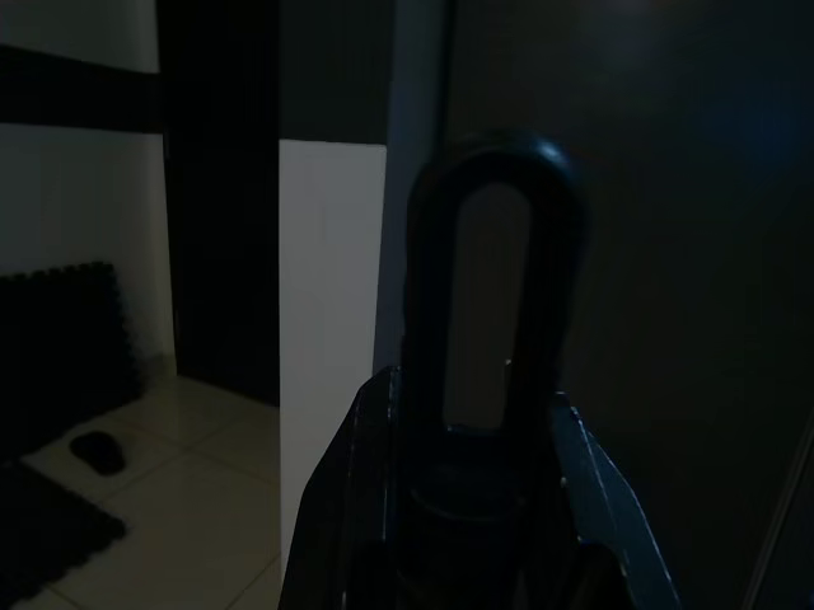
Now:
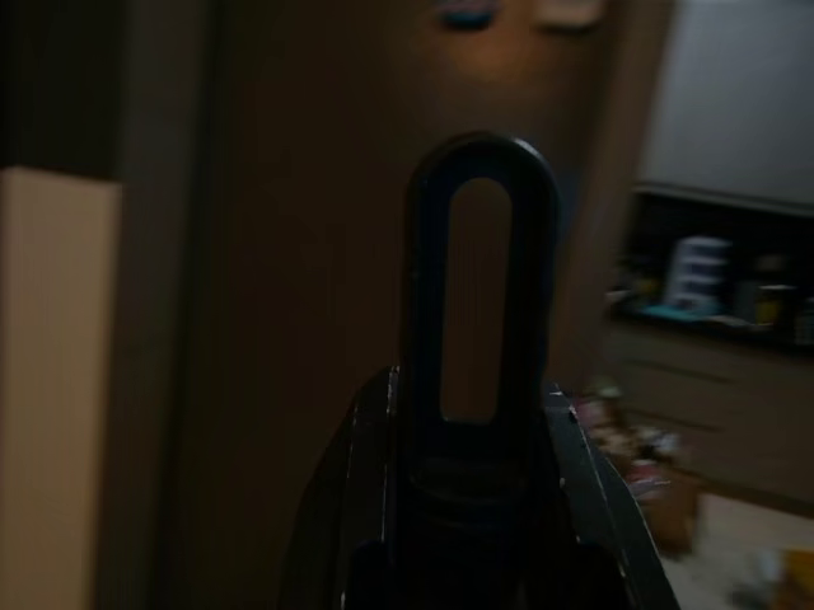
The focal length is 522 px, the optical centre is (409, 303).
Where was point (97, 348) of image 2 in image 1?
[364, 308]
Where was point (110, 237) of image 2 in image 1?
[376, 200]
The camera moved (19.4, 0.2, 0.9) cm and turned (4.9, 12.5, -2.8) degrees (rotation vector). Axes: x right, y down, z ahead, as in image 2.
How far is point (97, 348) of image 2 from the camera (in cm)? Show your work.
Match in image 1: (364, 308)
Lens distortion: small
Corrected for the turn = (364, 308) rotated by (-4.9, -12.5, 2.8) degrees = (243, 349)
Parallax in x = 243 − 97 = 146 px
Pixels from centre = 243 − 409 = -166 px
Depth = (focal length × move right − pixels from centre × move ahead) ÷ parallax = (522 × 19.4 − (-166) × 0.9) ÷ 146 = (10126.8 − (-149.4)) ÷ 146 = 10276.2 ÷ 146 = 70.4 cm
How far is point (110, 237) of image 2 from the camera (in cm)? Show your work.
Match in image 1: (376, 200)
Lens distortion: small
Corrected for the turn = (376, 200) rotated by (-4.9, -12.5, 2.8) degrees = (264, 239)
Parallax in x = 264 − 110 = 154 px
Pixels from centre = 264 − 409 = -145 px
Depth = (focal length × move right − pixels from centre × move ahead) ÷ parallax = (522 × 19.4 − (-145) × 0.9) ÷ 154 = (10126.8 − (-130.5)) ÷ 154 = 10257.3 ÷ 154 = 66.6 cm
